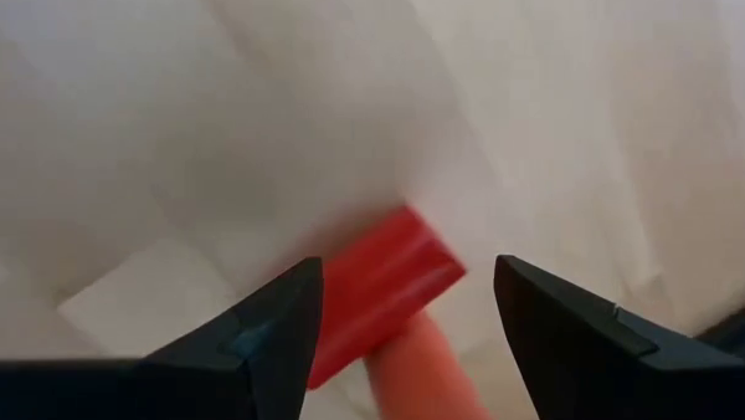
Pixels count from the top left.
> If I'm the end effector, what's the offset to the red brick at pixel (x=378, y=288) from my fingertips? Use centimeters.
left 0.7 centimetres, down 1.1 centimetres, forward 1.0 centimetres
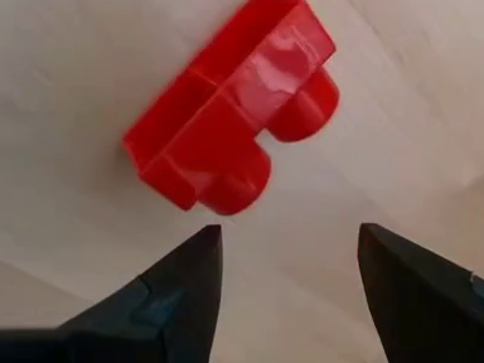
> If I'm the end effector, what's the offset to the red brick at pixel (x=231, y=102) from my fingertips? Use centimeters.
left 1.5 centimetres, up 3.4 centimetres, forward 1.7 centimetres
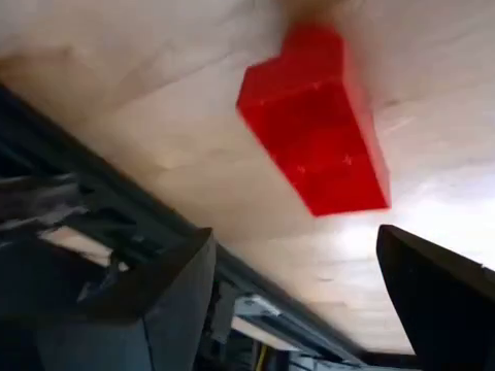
> If I'm the end effector, what's the offset to the red block at pixel (x=315, y=119) from my fingertips? Use centimeters.
right 0.4 centimetres, up 4.0 centimetres, back 0.3 centimetres
